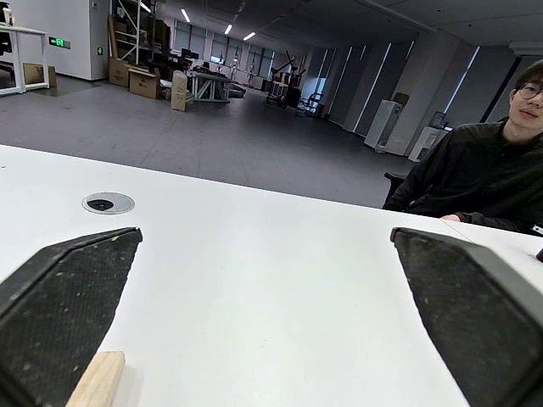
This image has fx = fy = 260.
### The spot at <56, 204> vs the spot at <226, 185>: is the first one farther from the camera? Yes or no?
no

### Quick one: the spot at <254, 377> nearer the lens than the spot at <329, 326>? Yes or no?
yes

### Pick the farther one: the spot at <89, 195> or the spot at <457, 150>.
the spot at <457, 150>

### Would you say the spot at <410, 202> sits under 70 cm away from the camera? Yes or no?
no

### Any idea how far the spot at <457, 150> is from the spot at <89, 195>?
roughly 112.5 cm

